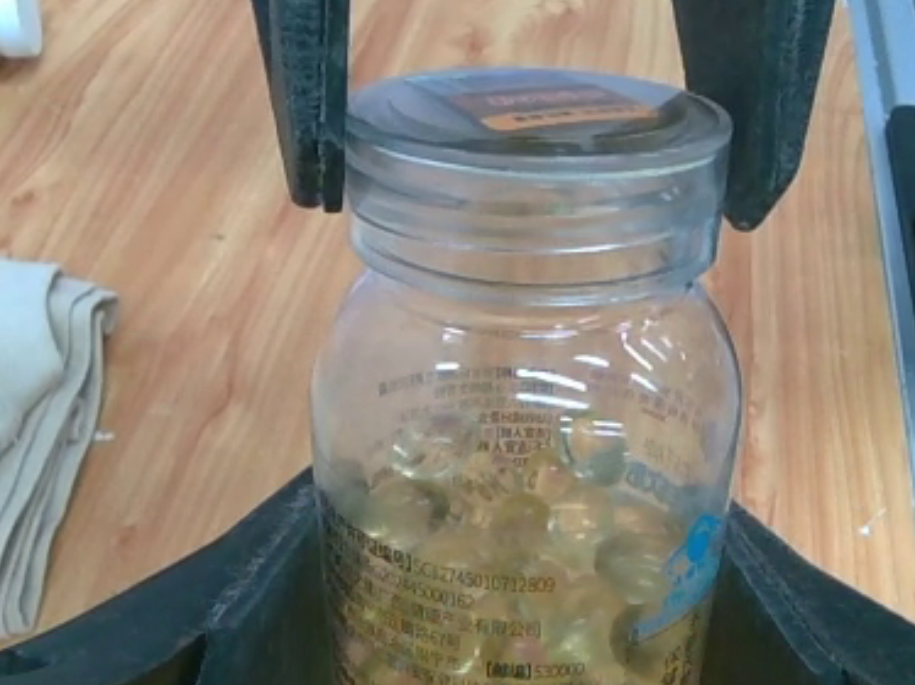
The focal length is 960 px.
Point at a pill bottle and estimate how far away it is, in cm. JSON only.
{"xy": [524, 392], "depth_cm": 9.5}
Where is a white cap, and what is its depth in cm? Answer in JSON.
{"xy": [8, 20], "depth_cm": 43.7}
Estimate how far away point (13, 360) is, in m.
0.311
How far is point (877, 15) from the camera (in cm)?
54.7
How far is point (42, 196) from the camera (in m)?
0.407
